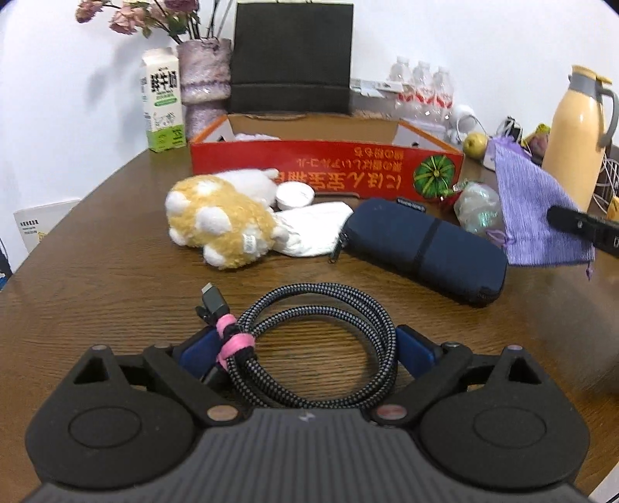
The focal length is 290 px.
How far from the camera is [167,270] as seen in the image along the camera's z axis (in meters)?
0.215

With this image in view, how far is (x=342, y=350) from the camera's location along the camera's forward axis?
0.533 feet

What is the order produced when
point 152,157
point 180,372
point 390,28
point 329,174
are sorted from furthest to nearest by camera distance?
point 390,28, point 152,157, point 329,174, point 180,372

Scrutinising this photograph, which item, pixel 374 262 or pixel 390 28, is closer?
pixel 374 262

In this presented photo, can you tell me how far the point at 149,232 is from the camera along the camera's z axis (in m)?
0.263

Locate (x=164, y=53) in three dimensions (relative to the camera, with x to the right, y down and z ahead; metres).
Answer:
(-0.300, -0.428, 0.437)

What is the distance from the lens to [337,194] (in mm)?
329

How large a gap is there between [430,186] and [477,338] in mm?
217

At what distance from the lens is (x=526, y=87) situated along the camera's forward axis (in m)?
0.604

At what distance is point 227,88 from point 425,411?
0.646 meters

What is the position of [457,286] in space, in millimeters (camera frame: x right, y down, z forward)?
(109, 21, 189)

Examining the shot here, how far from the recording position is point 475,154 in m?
0.575

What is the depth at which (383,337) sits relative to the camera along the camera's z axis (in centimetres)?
14.1

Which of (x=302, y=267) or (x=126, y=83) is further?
(x=126, y=83)

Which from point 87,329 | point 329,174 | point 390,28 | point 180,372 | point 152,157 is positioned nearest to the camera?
point 180,372

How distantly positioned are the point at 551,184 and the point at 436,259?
148 millimetres

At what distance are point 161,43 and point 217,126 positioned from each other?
1.426 ft

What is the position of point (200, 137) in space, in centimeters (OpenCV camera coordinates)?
(-12.5, -14.0, 30.0)

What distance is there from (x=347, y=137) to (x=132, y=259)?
420 millimetres

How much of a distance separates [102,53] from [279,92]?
0.535 metres

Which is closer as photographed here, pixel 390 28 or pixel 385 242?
pixel 385 242

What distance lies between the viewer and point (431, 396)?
0.214 ft

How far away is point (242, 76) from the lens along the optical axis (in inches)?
20.10
